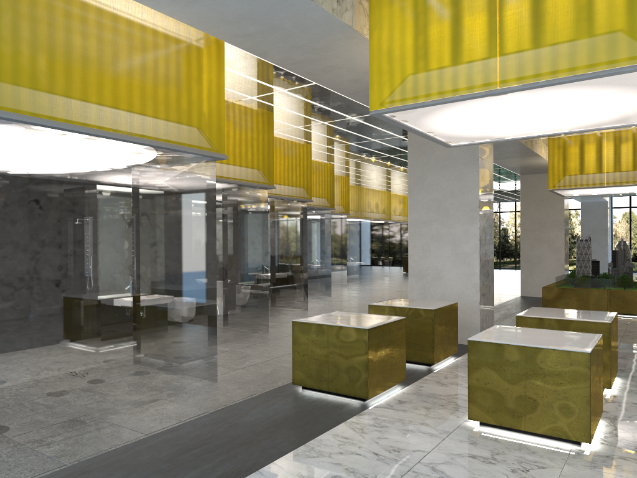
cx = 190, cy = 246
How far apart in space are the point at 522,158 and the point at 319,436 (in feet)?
55.2

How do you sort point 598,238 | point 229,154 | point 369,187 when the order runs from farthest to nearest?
point 598,238
point 369,187
point 229,154

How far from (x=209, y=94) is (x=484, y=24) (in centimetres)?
409

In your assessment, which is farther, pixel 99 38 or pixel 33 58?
pixel 99 38

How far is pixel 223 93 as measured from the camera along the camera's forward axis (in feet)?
30.0

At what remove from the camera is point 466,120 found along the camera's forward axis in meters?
7.60

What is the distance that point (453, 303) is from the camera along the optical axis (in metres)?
10.9

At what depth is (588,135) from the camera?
56.5ft

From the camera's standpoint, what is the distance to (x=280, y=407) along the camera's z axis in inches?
305

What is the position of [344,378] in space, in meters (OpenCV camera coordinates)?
(2.35, 2.00, 8.05)

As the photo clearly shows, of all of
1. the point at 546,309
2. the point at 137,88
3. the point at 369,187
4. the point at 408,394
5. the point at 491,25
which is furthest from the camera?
the point at 369,187

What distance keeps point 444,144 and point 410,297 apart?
517 cm

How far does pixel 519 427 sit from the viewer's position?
21.4 feet

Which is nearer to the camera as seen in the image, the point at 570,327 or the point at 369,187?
the point at 570,327

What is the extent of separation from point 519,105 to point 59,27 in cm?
592

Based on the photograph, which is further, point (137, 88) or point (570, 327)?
point (570, 327)

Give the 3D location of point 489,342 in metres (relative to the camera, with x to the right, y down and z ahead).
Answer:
(3.80, 1.20, 6.73)

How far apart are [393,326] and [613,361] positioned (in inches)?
146

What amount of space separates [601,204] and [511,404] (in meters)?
42.6

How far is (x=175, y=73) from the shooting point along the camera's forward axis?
8231mm

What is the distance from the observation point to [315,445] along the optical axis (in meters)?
6.31

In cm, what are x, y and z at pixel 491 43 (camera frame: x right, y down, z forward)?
(351, -236, 615)

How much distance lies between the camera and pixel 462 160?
12.5 meters
